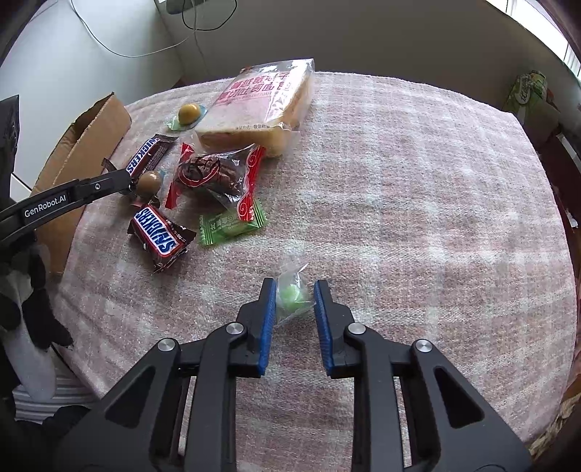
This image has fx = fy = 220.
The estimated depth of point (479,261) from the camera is 0.116 meters.
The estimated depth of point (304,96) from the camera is 0.172 meters.
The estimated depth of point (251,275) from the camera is 0.136 meters.
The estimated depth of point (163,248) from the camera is 0.133 meters.
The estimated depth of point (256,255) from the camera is 0.141 meters.
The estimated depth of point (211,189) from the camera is 0.138 meters.
